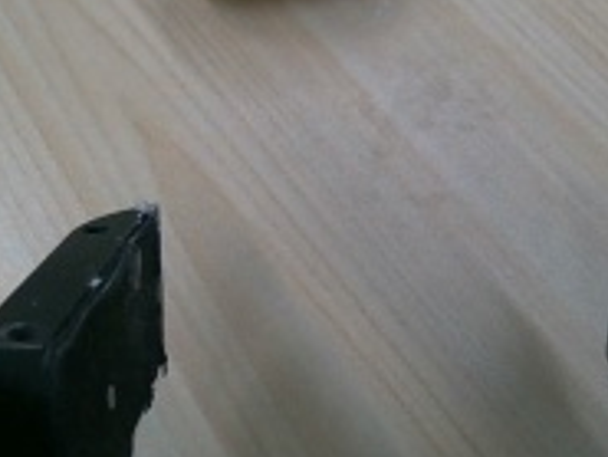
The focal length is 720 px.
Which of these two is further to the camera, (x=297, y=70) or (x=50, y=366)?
(x=297, y=70)

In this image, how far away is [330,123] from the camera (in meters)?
0.14

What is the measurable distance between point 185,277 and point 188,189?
1.7 cm

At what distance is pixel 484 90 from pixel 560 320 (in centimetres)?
4.6

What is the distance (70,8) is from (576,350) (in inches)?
4.78

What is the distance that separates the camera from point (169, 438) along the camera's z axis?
12.2 cm

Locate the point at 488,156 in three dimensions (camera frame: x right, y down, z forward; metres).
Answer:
(0.035, -0.014, 0.134)

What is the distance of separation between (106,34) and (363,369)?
0.09 meters

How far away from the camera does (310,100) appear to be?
0.460 ft

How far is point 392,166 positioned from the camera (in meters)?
0.14

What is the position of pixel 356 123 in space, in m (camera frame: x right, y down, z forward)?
(0.010, -0.020, 0.138)

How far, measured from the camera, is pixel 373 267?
0.421 feet

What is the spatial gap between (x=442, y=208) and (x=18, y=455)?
0.09 metres

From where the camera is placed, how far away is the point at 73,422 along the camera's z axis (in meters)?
0.07

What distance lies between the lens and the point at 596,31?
0.463 ft

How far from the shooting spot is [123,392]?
8.2cm

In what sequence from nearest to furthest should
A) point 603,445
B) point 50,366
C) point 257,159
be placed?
point 50,366
point 603,445
point 257,159

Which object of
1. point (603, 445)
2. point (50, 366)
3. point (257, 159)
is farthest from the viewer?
point (257, 159)

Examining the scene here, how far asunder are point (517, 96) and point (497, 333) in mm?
47

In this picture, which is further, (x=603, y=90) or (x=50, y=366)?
(x=603, y=90)

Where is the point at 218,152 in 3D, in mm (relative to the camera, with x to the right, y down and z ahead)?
(-16, -15, 138)

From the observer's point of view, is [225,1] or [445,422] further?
[225,1]

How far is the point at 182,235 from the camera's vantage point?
133mm
